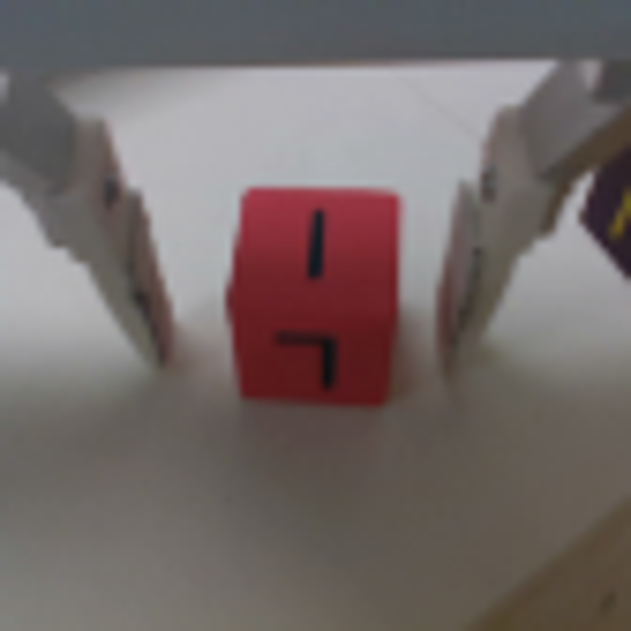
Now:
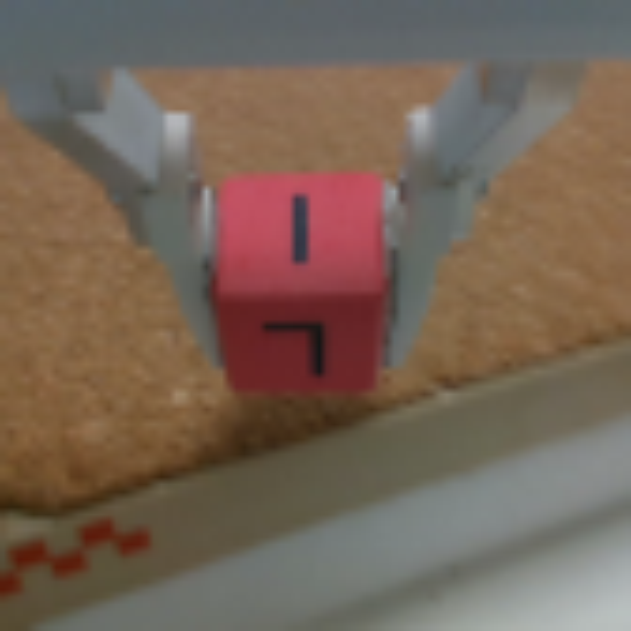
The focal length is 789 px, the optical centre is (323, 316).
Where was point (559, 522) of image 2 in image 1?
out of view
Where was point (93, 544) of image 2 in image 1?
out of view
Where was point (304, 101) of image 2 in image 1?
out of view
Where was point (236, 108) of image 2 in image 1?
out of view
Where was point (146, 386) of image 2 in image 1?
out of view
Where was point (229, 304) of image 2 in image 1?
moved
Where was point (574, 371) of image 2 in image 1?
out of view
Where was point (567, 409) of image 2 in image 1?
out of view
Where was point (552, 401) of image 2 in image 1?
out of view
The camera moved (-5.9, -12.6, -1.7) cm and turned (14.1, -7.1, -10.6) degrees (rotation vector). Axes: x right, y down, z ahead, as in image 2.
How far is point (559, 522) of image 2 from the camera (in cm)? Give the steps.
Same point in image 1: out of view, so can't triangulate
Estimated depth ≈ 30.8 cm
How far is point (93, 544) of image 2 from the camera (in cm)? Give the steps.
Same point in image 1: out of view, so can't triangulate
Estimated depth ≈ 19.8 cm
